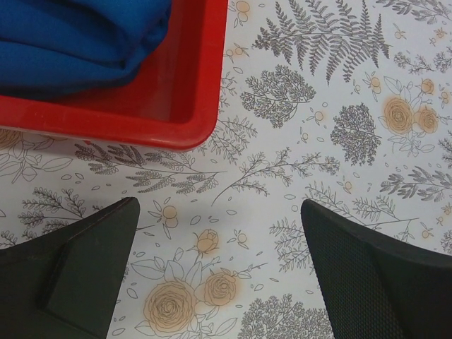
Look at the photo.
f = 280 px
Q1. With the red rectangular plastic tray at (191, 92) as the goal, is the required motion of the bundled blue t-shirt at (78, 36) to the left or to the right in the image?
a. right
b. left
A1. a

Q2. To drag the red rectangular plastic tray at (191, 92) across to the bundled blue t-shirt at (78, 36), does it go up or down in the image?
a. down
b. up
A2. b

